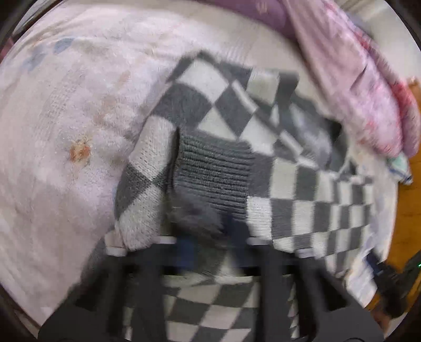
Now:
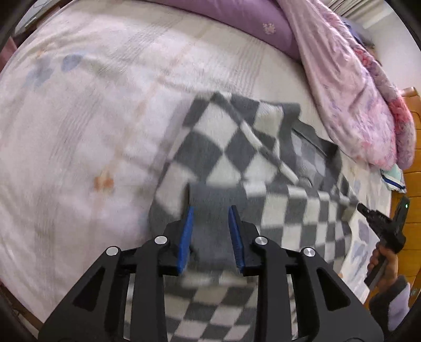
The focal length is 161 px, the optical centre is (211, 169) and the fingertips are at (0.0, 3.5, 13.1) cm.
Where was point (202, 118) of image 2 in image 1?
[187, 72]
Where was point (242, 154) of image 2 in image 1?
[236, 113]
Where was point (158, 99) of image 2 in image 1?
[143, 68]
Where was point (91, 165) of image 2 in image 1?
[70, 136]
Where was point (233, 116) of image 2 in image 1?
[223, 73]
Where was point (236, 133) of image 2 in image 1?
[228, 90]
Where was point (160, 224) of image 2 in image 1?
[134, 185]
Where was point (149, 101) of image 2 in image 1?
[133, 70]
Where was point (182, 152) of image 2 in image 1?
[162, 104]
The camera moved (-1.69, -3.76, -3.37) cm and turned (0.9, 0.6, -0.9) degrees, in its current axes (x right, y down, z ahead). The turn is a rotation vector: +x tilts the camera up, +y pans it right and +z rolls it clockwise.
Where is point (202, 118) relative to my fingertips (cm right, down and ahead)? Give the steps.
In image 1: (187, 72)
Lens distortion: too large to triangulate
Depth by eye ≈ 19.1 cm
Right of the camera ≈ -1.1 cm
Down from the camera ≈ -6.2 cm
From the fingertips = (right, down, depth) − fingertips = (-1.1, -6.2, 19.1) − (0.0, 3.5, 13.1) = (-1.1, -9.7, 6.0) cm
Between the fingers? no
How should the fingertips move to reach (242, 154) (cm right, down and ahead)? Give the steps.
In image 1: (236, 113)
Lens distortion: small
Corrected for the turn = (236, 113) rotated by (-0.9, -0.6, 0.9) degrees = (235, 116)
Parallax in y = 116 − 154 = -38 px
Pixels from centre = 116 − 169 = -53 px
Depth = (focal length × move down − pixels from centre × move ahead) ÷ parallax = (161 × (-3.76) − (-53) × (-3.37)) ÷ (-38) = (-605.36 − 178.61) ÷ (-38) = -783.97 ÷ (-38) = 20.6 cm
Right of the camera = (x − centre x) × depth ÷ focal length = (242 − 211) × 20.6 ÷ 161 = 4.0 cm
Down from the camera = (y − centre y) × depth ÷ focal length = (154 − 169) × 20.6 ÷ 161 = -1.9 cm
From the fingertips = (right, down, depth) − fingertips = (4.0, -1.9, 20.6) − (0.0, 3.5, 13.1) = (4.0, -5.4, 7.5) cm
Between the fingers? no
